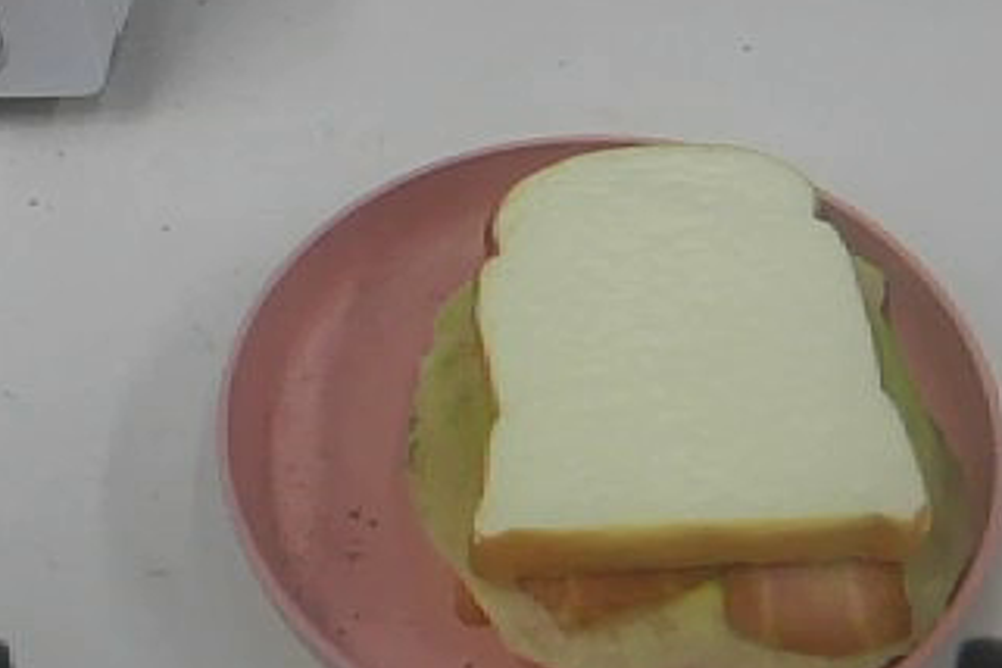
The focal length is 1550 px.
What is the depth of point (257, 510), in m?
0.407
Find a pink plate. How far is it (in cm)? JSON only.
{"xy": [335, 341], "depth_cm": 45.8}
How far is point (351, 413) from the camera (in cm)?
44.9
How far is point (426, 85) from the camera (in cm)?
55.0
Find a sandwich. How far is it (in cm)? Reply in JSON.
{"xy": [688, 485], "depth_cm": 36.8}
